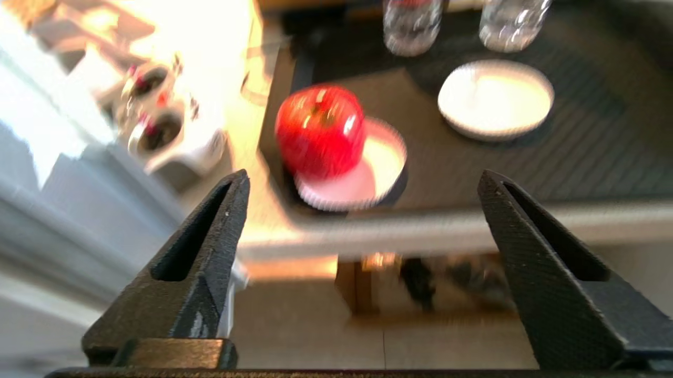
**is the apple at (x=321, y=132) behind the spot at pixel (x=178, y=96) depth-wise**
no

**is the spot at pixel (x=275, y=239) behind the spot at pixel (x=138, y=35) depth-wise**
no

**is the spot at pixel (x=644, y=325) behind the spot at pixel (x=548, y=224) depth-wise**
no

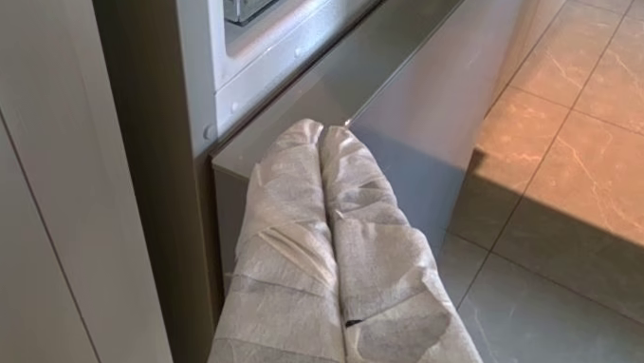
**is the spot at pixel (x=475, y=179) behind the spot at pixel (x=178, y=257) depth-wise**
yes

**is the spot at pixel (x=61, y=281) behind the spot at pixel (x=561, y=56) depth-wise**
no

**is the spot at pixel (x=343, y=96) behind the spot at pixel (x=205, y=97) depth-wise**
yes

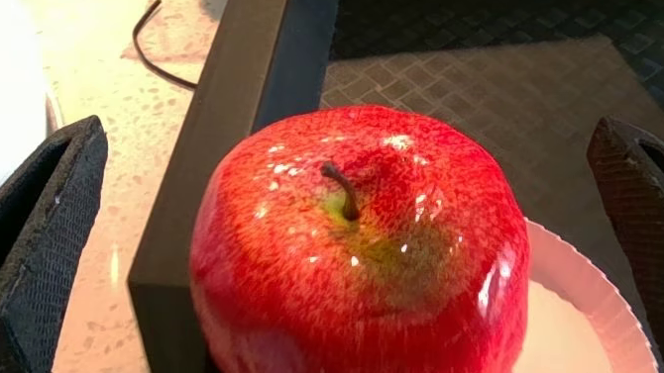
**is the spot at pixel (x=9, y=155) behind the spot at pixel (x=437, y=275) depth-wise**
yes

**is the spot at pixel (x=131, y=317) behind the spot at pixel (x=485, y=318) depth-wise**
yes

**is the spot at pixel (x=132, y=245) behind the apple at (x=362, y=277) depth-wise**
yes

